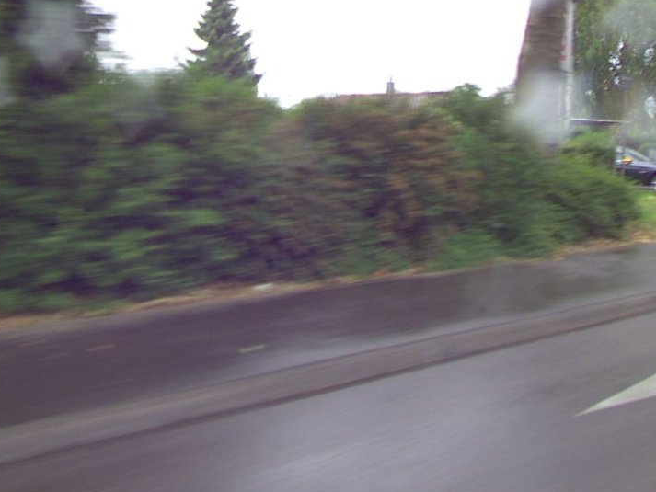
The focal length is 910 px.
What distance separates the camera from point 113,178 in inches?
301

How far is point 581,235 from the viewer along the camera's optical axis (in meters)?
13.8

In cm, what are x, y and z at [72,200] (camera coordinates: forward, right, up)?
(750, -216, 36)

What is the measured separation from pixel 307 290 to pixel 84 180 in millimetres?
2553

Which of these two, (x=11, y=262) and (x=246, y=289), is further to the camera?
(x=246, y=289)

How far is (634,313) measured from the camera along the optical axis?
30.5ft

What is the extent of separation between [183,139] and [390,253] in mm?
2848

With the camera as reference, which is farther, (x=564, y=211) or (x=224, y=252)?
(x=564, y=211)

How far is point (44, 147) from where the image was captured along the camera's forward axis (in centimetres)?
742

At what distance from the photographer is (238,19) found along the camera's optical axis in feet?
162

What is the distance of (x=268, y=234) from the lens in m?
9.22

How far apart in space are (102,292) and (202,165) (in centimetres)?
155

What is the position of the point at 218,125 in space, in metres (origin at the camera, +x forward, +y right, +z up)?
(8.52, -1.04, 1.09)

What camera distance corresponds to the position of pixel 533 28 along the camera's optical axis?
563 inches

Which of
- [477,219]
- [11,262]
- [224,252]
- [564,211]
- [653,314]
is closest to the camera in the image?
[11,262]

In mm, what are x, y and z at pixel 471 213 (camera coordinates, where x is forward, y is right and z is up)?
(12263, 1848, 419)

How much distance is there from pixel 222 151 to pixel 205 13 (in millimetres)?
42963

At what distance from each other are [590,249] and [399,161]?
375 cm

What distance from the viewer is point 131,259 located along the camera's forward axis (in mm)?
7943

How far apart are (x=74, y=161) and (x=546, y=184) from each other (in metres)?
7.91

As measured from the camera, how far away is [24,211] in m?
7.29

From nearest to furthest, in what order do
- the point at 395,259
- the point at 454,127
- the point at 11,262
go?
1. the point at 11,262
2. the point at 395,259
3. the point at 454,127

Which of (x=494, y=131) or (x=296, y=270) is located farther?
(x=494, y=131)
